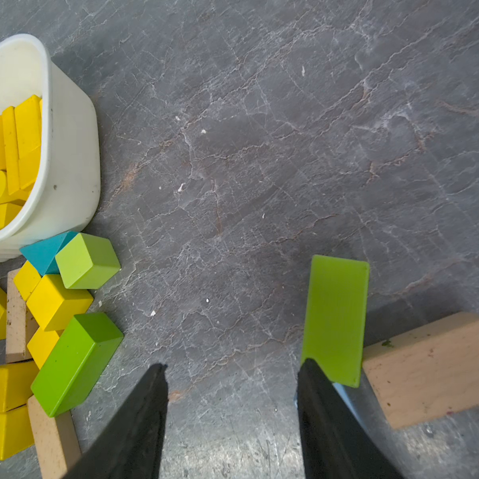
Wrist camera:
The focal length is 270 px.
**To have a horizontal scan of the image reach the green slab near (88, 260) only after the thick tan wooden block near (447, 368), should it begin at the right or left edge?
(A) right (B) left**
A

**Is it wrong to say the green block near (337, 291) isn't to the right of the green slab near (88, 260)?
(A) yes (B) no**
A

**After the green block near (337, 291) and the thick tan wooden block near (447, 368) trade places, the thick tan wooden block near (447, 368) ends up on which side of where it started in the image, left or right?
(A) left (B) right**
A

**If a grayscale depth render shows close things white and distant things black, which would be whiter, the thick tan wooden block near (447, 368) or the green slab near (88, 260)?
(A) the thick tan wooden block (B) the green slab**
A

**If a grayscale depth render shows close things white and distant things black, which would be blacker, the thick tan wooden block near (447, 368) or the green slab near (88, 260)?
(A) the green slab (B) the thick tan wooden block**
A

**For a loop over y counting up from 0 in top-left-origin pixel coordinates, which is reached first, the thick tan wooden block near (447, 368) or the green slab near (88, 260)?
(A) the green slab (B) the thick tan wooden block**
A

